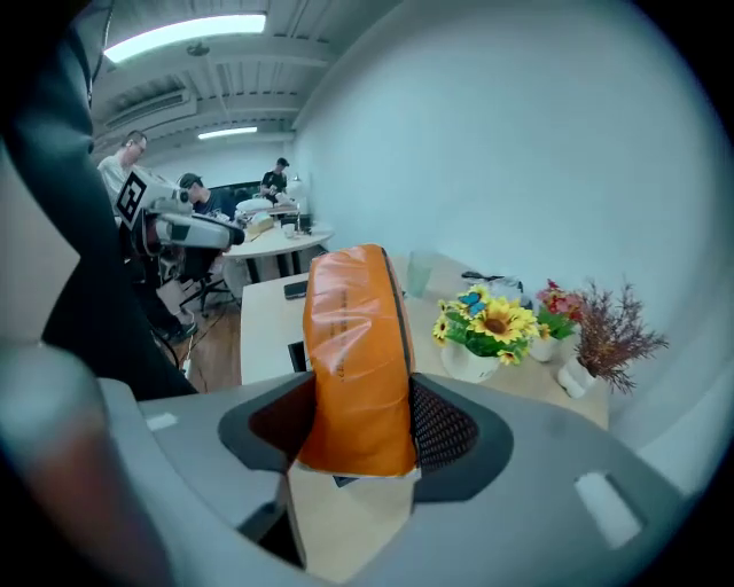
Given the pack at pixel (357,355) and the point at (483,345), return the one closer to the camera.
The pack at pixel (357,355).

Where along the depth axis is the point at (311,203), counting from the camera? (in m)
3.037 m.

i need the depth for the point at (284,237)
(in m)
1.105 m.

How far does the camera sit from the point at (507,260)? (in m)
0.657 m.

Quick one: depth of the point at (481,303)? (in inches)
9.7 in.

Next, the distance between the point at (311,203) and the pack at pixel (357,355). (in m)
3.560 m.

